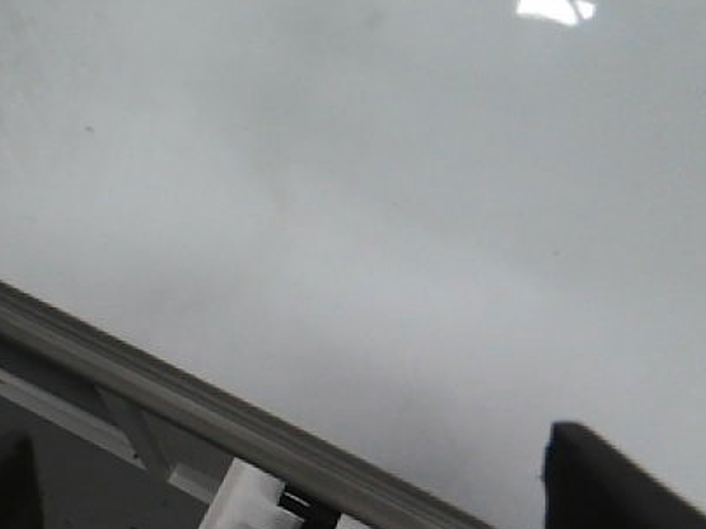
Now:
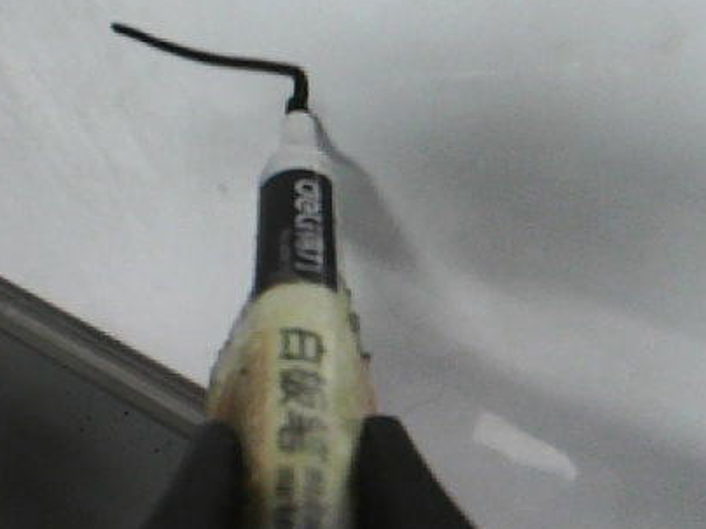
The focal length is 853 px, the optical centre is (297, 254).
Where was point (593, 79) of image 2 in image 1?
[336, 52]
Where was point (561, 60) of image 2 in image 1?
[319, 40]
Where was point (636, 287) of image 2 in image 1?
[362, 190]
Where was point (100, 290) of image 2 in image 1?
out of view
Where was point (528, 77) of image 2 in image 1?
[301, 51]
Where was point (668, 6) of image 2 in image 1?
[375, 9]
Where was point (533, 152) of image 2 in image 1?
[303, 100]
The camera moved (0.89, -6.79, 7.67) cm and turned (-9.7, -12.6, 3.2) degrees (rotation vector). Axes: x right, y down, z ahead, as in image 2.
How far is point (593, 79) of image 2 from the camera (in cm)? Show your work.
Match in image 1: (336, 52)
Lens distortion: small
Without the rotation = (336, 52) rotated by (9.7, 12.6, -3.2) degrees = (521, -127)
Shift in y = -127 - 79 = -206 px
Pixels from centre = -127 - 254 = -381 px
Depth = (focal length * move down - pixels from centre * move ahead) / shift = (853 * (-6.79) - (-381) * 7.67) / (-206) = (-5791.87 - (-2922.27)) / (-206) = -2869.6 / (-206) = 13.9 cm
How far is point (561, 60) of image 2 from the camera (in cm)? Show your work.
Match in image 1: (319, 40)
Lens distortion: small
Without the rotation = (319, 40) rotated by (9.7, 12.6, -3.2) degrees = (501, -138)
Shift in y = -138 - 60 = -198 px
Pixels from centre = -138 - 254 = -392 px
Depth = (focal length * move down - pixels from centre * move ahead) / shift = (853 * (-6.79) - (-392) * 7.67) / (-198) = (-5791.87 - (-3006.64)) / (-198) = -2785.23 / (-198) = 14.1 cm
